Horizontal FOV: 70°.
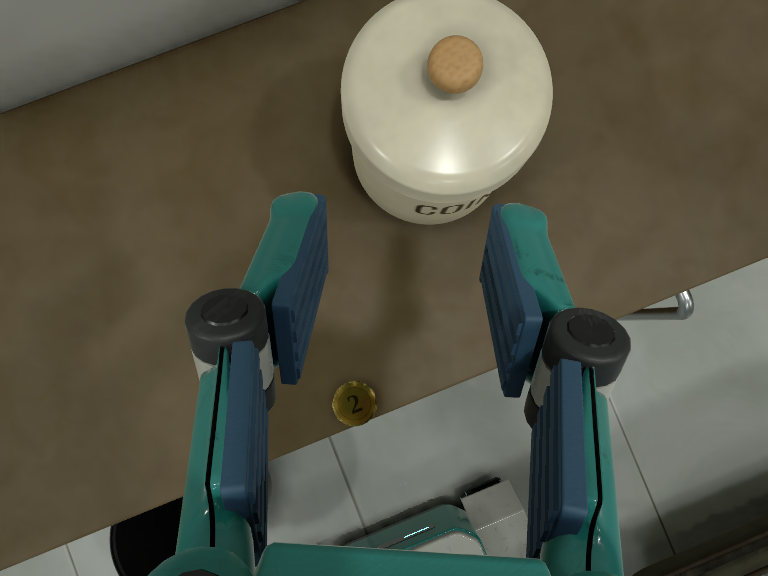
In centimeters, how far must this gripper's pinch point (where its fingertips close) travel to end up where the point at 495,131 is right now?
11.2

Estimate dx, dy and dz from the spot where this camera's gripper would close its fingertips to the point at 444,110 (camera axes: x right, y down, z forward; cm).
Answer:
(1.9, -6.7, 8.4)

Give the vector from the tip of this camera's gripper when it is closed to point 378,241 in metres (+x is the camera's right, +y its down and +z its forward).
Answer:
(-0.008, -0.021, 0.173)

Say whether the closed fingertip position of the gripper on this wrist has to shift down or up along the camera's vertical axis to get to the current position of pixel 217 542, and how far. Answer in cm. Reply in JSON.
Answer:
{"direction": "down", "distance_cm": 4.1}

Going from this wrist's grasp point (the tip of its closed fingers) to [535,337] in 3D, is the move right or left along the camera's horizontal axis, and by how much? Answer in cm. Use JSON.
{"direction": "right", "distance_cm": 2.5}

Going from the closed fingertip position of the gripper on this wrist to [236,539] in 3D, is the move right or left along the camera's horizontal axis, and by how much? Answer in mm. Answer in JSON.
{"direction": "left", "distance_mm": 26}

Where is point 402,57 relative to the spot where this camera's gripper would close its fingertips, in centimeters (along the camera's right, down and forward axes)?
(0.2, -8.9, 8.6)

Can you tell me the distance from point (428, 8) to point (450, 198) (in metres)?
0.078

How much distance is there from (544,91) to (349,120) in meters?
0.082

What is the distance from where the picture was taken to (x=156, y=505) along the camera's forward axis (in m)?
0.297

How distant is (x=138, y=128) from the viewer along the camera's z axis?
0.311 m

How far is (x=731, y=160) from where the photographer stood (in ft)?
1.037

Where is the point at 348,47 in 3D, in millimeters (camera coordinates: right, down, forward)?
(-21, -139, 316)

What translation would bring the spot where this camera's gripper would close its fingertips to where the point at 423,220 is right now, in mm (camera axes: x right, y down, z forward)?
(16, -32, 160)

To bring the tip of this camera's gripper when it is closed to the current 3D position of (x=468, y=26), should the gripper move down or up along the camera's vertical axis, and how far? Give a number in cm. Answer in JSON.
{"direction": "up", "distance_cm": 10.3}

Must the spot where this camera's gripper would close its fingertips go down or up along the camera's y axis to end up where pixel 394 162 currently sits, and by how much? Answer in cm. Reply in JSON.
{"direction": "up", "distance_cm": 4.6}

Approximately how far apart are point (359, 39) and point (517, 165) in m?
0.084

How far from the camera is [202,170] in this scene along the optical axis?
310 mm

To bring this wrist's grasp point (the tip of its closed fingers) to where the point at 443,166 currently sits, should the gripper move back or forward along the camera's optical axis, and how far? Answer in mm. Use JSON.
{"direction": "forward", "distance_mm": 86}

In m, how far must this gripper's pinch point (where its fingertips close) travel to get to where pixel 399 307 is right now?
0.171
